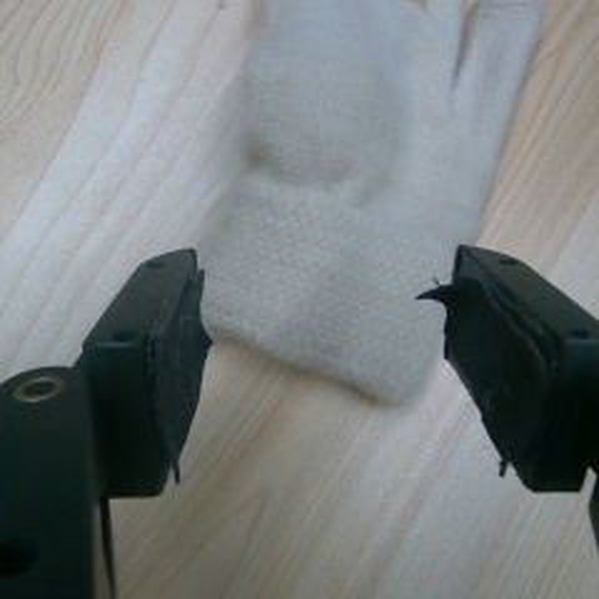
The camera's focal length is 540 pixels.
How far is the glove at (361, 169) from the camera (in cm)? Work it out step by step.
Real size ≈ 8.1 cm
Edges: (243, 133), (482, 207)
Size in the image = √((482 - 243)² + (207 - 133)²) = 250 px
Depth = focal length · real size / size in the image = 540 · 8.1 / 250 = 17.5 cm
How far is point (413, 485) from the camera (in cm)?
16.1
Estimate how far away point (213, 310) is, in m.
0.158
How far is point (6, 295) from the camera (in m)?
0.165
